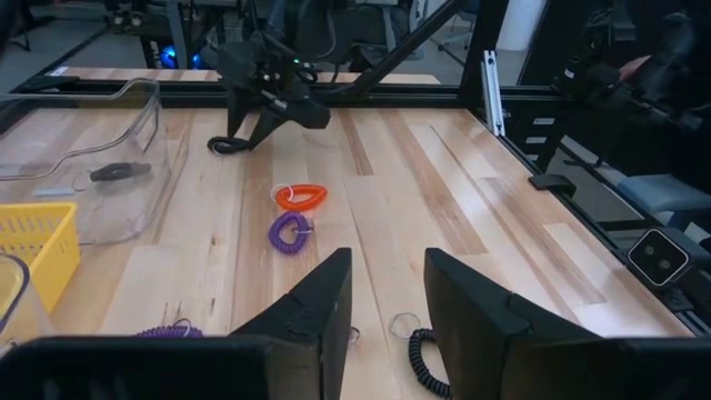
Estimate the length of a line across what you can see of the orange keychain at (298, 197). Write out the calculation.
Physical size ≈ 5.7 cm
Edges: (276, 197), (324, 197)
Size in the image = 324 − 276 = 48 px
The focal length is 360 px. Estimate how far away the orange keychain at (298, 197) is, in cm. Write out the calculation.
Distance from the camera = focal length × physical size ÷ size in the image = 360 × 5.7 ÷ 48 = 42.8 cm
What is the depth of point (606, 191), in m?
2.086
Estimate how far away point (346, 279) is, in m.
0.084
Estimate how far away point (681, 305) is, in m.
0.345
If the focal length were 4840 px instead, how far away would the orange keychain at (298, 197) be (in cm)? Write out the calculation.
Distance from the camera = focal length × physical size ÷ size in the image = 4840 × 5.7 ÷ 48 = 574.8 cm
